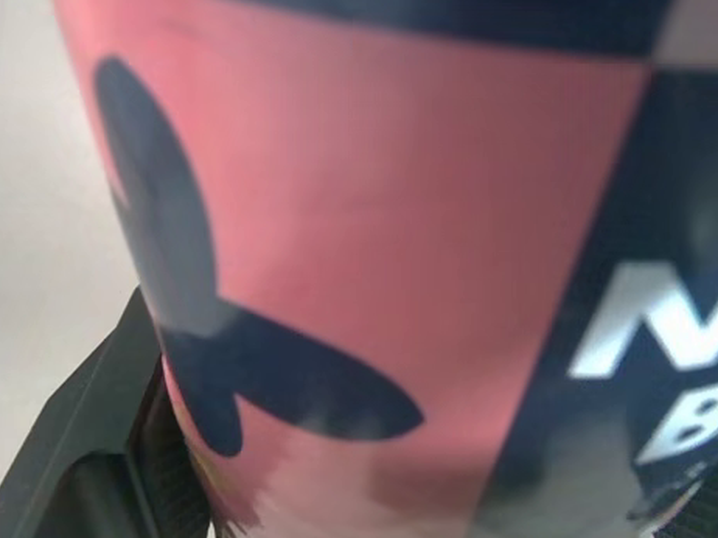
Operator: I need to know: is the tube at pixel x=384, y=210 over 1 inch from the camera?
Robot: Yes
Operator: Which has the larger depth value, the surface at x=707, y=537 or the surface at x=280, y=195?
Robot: surface at x=707, y=537
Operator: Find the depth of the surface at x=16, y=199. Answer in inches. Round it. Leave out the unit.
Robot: 5
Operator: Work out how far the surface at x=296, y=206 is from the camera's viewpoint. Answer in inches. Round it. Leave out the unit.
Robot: 2
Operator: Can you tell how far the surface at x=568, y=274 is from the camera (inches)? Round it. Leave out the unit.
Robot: 2
